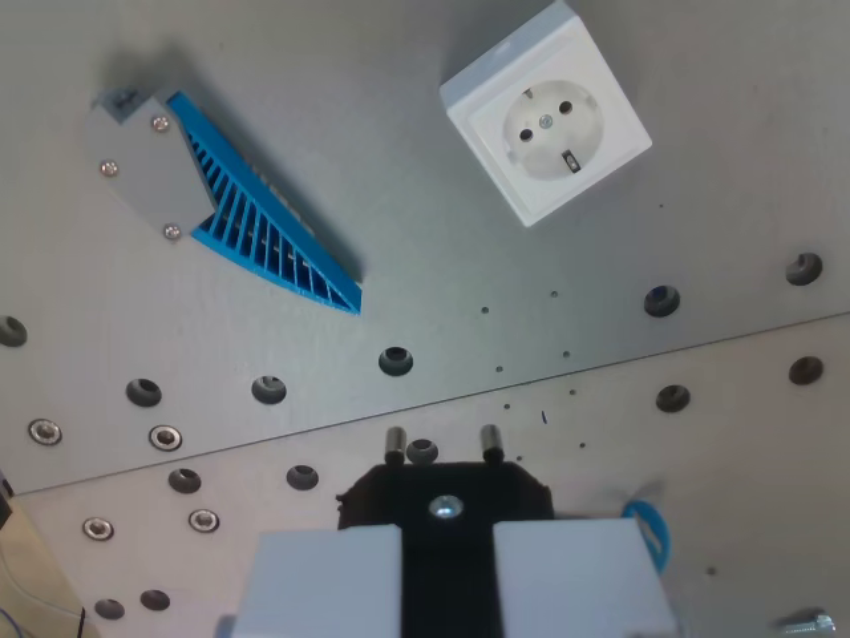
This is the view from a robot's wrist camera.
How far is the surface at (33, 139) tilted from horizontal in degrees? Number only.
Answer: 0
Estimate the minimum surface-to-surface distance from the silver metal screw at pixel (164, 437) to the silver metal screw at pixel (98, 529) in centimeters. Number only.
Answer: 6
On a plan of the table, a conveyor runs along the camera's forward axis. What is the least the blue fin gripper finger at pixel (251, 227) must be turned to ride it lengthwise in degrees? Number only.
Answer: 36
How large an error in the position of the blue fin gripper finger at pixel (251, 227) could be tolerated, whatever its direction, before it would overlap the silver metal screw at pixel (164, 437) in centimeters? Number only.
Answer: 12
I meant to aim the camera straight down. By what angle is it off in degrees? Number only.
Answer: 27
